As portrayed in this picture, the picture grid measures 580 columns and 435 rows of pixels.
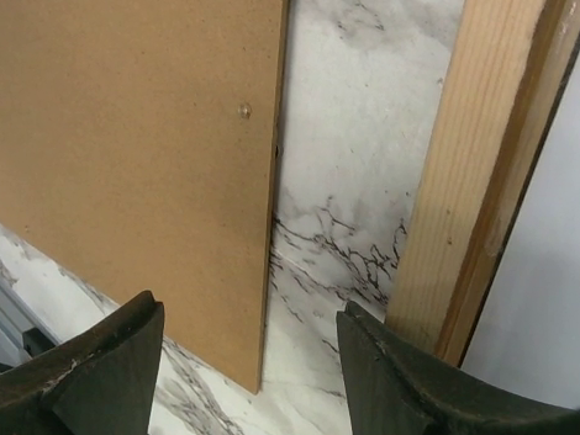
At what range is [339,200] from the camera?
0.502ft

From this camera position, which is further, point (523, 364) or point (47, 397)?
point (523, 364)

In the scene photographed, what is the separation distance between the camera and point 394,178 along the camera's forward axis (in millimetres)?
139

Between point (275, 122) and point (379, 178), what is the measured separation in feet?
0.13

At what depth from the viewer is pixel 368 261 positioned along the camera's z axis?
0.503 feet

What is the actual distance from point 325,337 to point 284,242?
38mm

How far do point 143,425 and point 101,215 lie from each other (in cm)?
14.4

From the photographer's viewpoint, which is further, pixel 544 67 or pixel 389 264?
pixel 389 264

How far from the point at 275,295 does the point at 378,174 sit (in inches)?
2.64

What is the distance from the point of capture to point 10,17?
237 millimetres

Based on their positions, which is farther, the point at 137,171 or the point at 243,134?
the point at 137,171

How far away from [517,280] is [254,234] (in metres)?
0.09

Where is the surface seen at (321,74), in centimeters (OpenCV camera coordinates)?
(0.9, -4.1, 14.3)

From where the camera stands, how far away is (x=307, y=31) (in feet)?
0.47

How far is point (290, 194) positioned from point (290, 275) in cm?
3.1

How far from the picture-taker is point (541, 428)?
0.135ft

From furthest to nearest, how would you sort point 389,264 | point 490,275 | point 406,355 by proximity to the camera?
point 389,264
point 490,275
point 406,355

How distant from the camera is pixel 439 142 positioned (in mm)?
110

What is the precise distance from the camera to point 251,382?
208mm

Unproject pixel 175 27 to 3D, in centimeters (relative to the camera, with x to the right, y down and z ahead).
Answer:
(-4.0, -6.7, 17.2)

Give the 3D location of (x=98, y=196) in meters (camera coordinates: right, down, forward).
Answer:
(-0.096, -0.010, 0.237)

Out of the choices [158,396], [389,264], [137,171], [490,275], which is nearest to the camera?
[490,275]

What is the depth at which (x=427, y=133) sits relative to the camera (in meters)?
0.13
